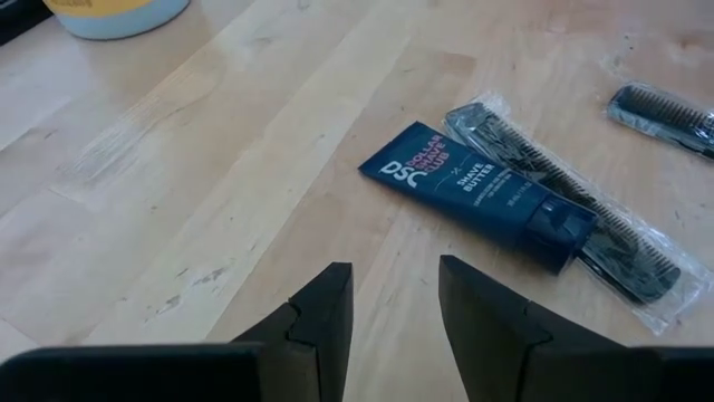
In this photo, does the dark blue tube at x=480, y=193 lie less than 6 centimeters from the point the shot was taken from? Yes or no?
No
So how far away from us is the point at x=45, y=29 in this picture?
29.3 centimeters
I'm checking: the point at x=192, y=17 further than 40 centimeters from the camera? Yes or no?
No
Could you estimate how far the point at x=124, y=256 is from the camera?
16.9 centimeters
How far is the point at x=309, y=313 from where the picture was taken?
7.0 centimeters
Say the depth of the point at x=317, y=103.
21.9 centimeters
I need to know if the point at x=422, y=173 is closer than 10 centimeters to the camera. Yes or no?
No
